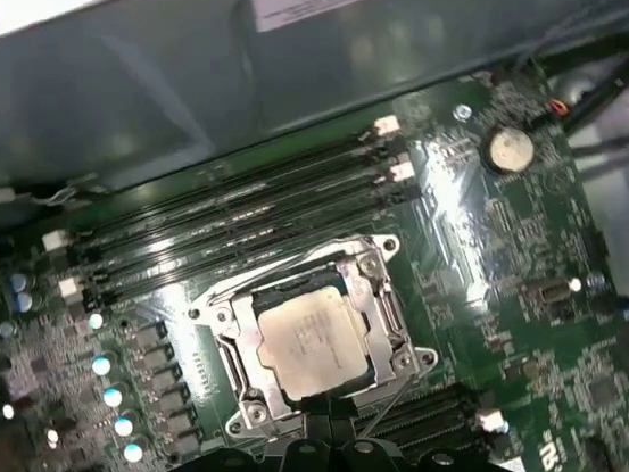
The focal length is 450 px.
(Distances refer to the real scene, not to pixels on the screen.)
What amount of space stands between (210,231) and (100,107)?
92 mm

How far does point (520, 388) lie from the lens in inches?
8.48

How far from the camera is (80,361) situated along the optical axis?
20.3 centimetres

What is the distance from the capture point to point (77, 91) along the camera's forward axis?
0.341 ft

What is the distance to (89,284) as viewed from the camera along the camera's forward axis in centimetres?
19.0

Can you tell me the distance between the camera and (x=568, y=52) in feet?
0.76

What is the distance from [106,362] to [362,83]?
16.2 centimetres

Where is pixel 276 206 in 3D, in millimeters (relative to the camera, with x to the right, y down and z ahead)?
(-17, -13, 206)

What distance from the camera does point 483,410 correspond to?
19.9 centimetres

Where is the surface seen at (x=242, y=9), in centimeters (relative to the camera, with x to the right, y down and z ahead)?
(-1.5, -4.7, 9.2)

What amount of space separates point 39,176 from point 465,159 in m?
0.18

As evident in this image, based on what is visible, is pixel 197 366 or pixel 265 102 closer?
pixel 265 102

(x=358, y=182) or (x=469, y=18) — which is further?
(x=358, y=182)

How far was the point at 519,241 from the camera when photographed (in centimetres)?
21.5

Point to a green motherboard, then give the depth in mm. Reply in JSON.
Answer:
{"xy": [506, 273], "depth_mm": 215}

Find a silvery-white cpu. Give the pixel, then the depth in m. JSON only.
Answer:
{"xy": [304, 338], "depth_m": 0.200}

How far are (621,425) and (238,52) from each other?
242 millimetres

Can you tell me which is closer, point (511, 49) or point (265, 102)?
point (265, 102)

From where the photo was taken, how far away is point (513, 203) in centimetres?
21.5
